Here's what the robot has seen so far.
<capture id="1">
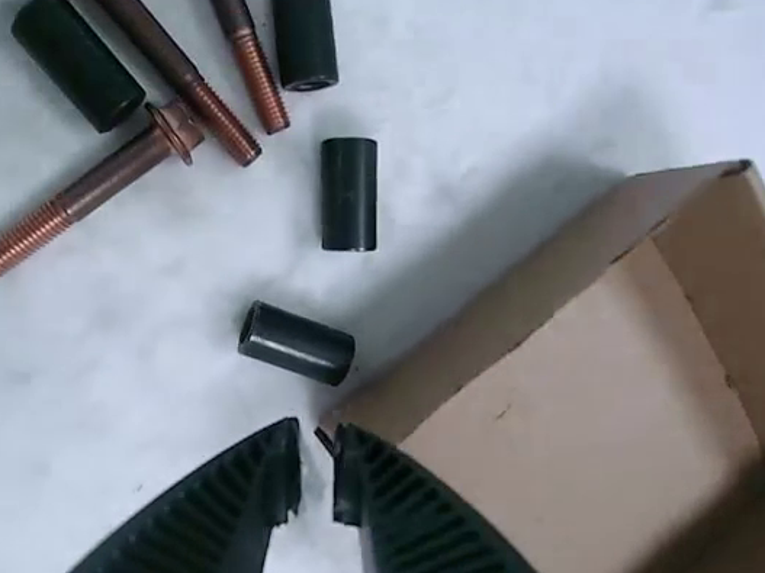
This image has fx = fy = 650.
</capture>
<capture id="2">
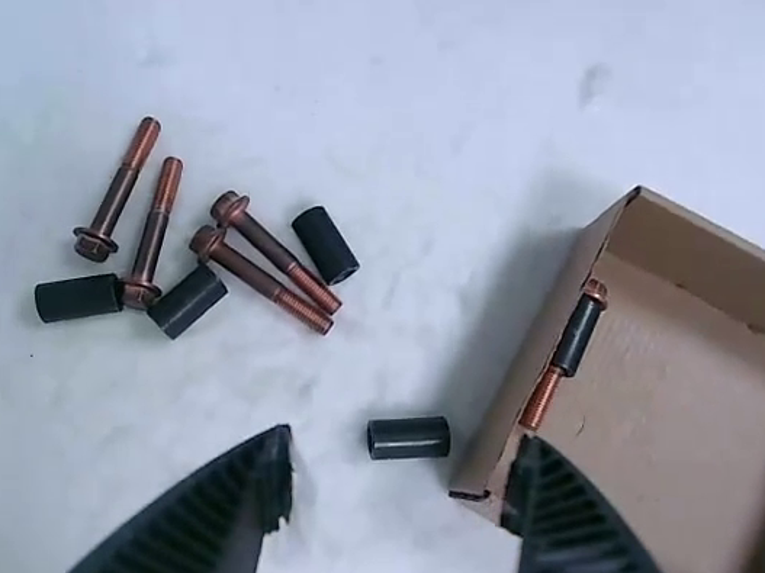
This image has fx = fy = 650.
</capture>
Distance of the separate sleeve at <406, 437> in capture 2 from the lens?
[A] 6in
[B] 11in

[B]

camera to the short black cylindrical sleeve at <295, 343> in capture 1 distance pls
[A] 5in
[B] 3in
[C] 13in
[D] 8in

[D]

